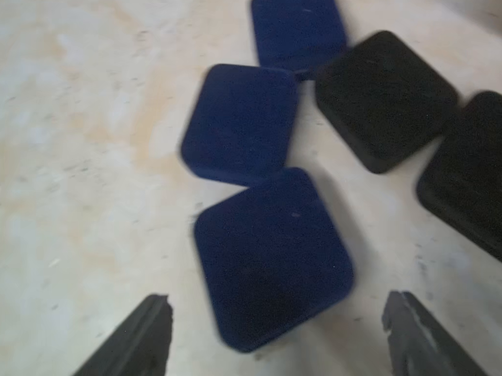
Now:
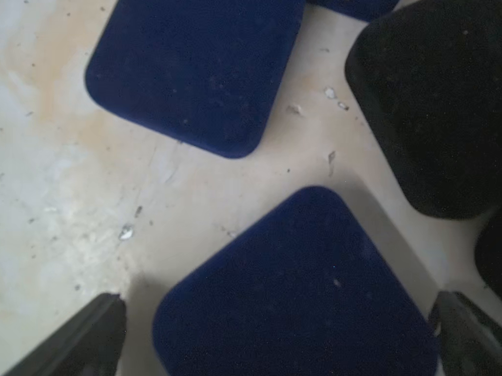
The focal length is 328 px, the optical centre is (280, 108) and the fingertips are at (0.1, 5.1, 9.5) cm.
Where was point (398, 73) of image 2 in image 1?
[337, 90]
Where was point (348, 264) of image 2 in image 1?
[305, 206]
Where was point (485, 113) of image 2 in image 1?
[390, 100]
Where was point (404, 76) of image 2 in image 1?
[341, 90]
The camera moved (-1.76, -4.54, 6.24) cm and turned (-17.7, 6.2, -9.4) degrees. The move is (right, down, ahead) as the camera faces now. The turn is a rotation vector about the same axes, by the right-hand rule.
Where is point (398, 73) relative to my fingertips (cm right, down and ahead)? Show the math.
In image 1: (337, 90)
Lens distortion: small
With the camera's turn undone = (337, 90) rotated by (17.7, -6.2, 9.4) degrees = (314, -8)
Disparity in x = 314 - 398 = -84 px
Pixels from centre = 314 - 280 = 34 px
Depth = (focal length * move right - pixels from centre * move ahead) / disparity = (328 * (-1.76) - 34 * 6.24) / (-84) = (-577.28 - 212.16) / (-84) = -789.44 / (-84) = 9.4 cm
Right of the camera = (x - centre x) * depth / focal length = (398 - 280) * 9.4 / 328 = 3.4 cm
Down from the camera = (y - centre y) * depth / focal length = (73 - 108) * 9.4 / 328 = -1.0 cm
From the fingertips = (right, down, depth) - fingertips = (3.4, -1.0, 9.4) - (0.1, 5.1, 9.5) = (3.3, -6.1, -0.1) cm
Would the fingertips close on that exact spot? no
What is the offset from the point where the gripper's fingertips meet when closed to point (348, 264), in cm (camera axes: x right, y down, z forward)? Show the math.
In image 1: (305, 206)
Lens distortion: small
With the camera's turn undone = (305, 206) rotated by (17.7, -6.2, 9.4) degrees = (262, 102)
Disparity in y = 102 - 264 = -162 px
Pixels from centre = 102 - 108 = -6 px
Depth = (focal length * move down - pixels from centre * move ahead) / disparity = (328 * (-4.54) - (-6) * 6.24) / (-162) = (-1489.12 - (-37.44)) / (-162) = -1451.68 / (-162) = 9.0 cm
Right of the camera ≈ 1.9 cm
Down from the camera ≈ 3.9 cm
From the fingertips = (right, down, depth) - fingertips = (1.9, 3.9, 9.0) - (0.1, 5.1, 9.5) = (1.8, -1.2, -0.5) cm
Would the fingertips close on that exact spot? maybe
